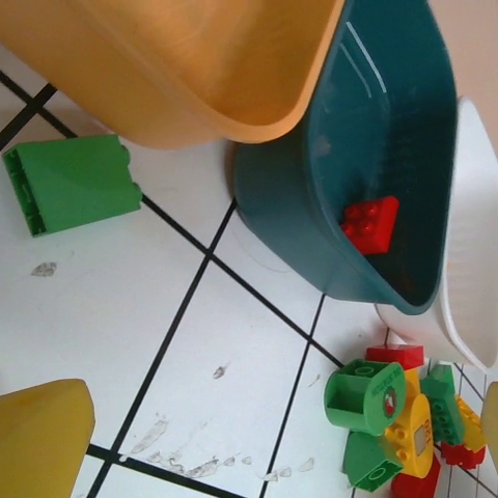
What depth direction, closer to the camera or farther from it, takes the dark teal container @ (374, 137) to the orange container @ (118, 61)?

closer

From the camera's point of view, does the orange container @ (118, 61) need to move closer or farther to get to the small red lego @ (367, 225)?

farther

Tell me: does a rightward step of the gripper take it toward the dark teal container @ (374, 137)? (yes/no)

Yes

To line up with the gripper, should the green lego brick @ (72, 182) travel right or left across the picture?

right

